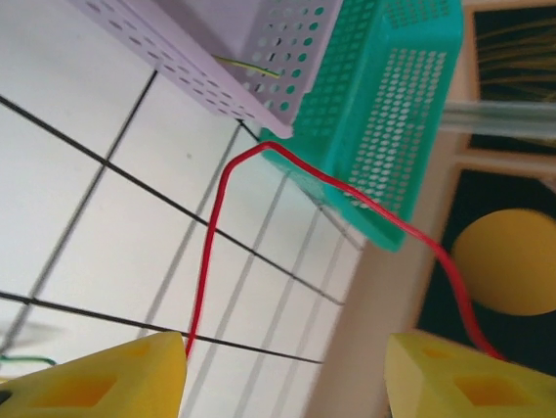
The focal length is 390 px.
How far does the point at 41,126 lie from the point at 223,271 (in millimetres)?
214

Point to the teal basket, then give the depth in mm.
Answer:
(399,100), 558 mm

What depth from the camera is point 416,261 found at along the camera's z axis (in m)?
0.688

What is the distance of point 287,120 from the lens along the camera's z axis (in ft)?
0.966

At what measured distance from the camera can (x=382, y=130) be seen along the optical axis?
1.816ft

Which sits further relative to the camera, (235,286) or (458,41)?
(458,41)

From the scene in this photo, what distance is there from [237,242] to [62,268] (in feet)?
0.580

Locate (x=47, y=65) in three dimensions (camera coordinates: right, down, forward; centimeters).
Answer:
(-13.5, -8.4, 22.5)

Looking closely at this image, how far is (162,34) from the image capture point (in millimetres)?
191

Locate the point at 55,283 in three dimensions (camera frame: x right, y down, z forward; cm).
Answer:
(-14.7, 4.9, 25.3)

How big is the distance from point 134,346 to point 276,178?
13.92 inches

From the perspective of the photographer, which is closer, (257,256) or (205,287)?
(205,287)

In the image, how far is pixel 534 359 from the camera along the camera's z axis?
558 mm

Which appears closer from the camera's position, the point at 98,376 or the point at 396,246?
the point at 98,376

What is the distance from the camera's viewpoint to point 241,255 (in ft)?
1.339

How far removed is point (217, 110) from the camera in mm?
316

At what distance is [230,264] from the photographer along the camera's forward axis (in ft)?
1.299

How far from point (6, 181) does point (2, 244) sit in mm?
37
